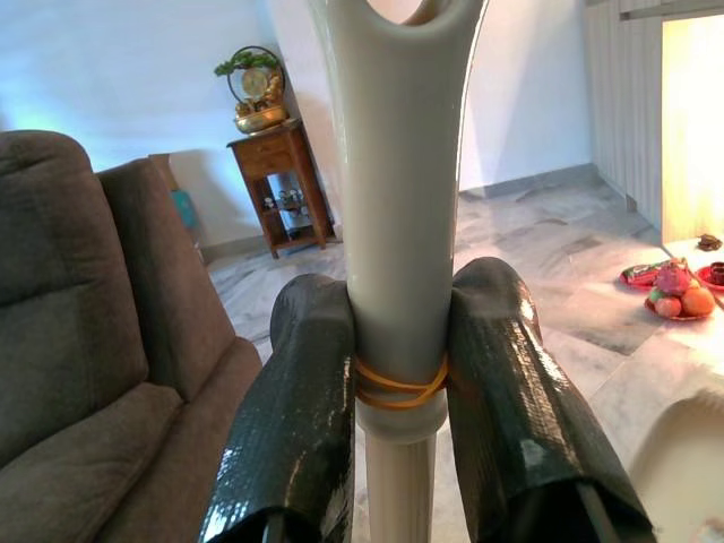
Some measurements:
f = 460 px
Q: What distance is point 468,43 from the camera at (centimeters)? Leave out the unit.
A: 6.9
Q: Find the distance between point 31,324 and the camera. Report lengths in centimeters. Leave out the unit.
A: 74.5
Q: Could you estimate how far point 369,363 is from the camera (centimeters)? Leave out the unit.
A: 8.7
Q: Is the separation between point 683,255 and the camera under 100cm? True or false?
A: false
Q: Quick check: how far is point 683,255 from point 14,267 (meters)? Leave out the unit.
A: 1.849
